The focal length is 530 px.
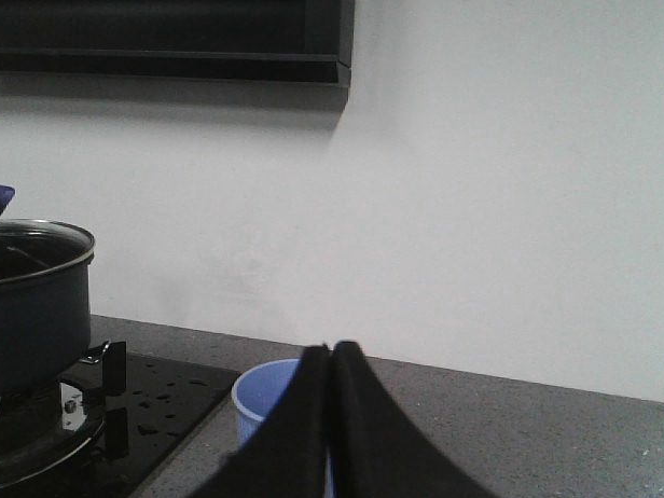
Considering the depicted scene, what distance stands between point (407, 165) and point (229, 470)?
53.3 centimetres

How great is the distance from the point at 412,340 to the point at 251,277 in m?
0.204

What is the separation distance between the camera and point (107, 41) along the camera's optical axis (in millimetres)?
583

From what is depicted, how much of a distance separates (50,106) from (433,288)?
1.706 ft

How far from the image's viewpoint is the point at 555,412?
20.53 inches

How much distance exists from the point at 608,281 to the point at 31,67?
672 millimetres

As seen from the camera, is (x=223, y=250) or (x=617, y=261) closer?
(x=617, y=261)

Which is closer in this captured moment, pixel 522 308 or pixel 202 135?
pixel 522 308

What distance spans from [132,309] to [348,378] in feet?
2.137

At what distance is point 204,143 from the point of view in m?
0.626

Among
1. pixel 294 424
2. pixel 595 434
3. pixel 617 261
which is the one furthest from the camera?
pixel 617 261

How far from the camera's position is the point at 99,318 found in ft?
2.243

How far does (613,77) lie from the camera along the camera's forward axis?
0.516 meters

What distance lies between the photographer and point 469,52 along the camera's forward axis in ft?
1.779

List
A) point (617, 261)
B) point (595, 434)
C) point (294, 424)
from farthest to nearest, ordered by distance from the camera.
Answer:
point (617, 261) → point (595, 434) → point (294, 424)

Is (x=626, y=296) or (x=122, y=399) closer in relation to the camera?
(x=122, y=399)

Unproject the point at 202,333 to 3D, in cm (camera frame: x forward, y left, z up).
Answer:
(65.6, 16.0, -10.4)

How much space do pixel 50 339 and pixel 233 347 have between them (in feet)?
0.838

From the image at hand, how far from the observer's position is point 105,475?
38.8 centimetres

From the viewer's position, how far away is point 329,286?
0.620m

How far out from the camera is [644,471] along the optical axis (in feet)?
1.430

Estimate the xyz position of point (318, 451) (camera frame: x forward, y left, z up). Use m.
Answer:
(0.074, 0.002, -0.028)

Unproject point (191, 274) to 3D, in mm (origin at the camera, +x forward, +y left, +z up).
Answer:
(658, 175, -31)
